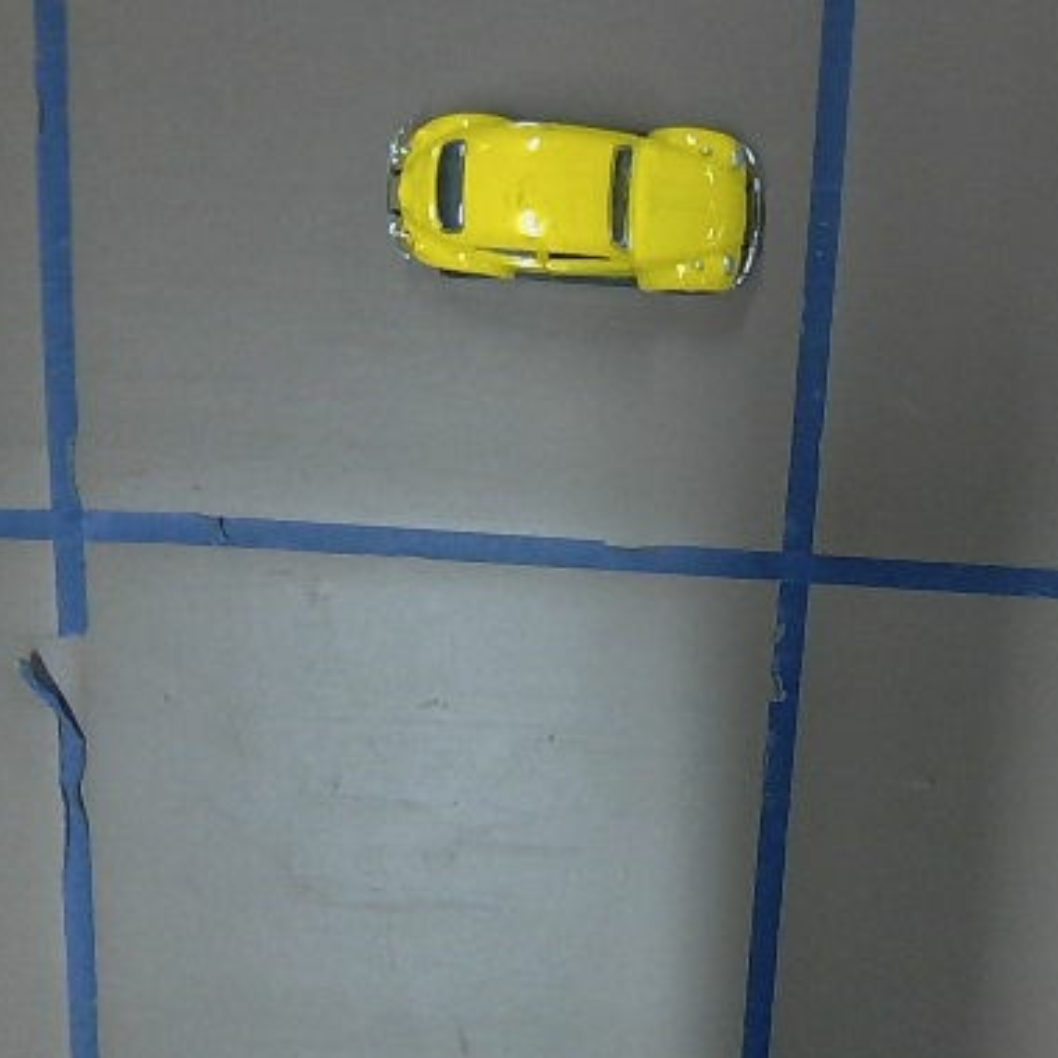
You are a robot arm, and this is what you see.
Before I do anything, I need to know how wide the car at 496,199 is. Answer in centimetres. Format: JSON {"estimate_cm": 4.3}
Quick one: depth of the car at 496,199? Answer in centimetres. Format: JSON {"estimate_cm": 38.1}
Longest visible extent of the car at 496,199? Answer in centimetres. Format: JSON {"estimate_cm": 11.5}
